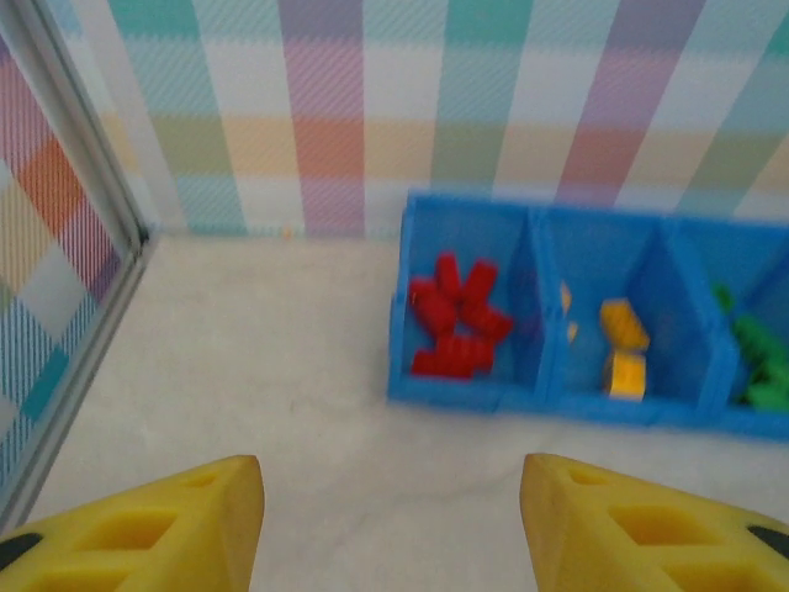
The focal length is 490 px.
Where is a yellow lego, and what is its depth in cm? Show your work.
Location: (623, 327)
Edges: (607, 299), (634, 349)
Apparent size = √((634 − 607)² + (349 − 299)²) = 57 px
True size ≈ 6.9 cm
Depth = focal length × true size ÷ apparent size = 490 × 6.9 ÷ 57 = 59.3 cm
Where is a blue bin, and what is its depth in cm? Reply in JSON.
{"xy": [472, 228], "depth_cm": 59.3}
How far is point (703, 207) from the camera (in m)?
0.68
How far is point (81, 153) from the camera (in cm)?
58.9
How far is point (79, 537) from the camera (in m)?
0.06
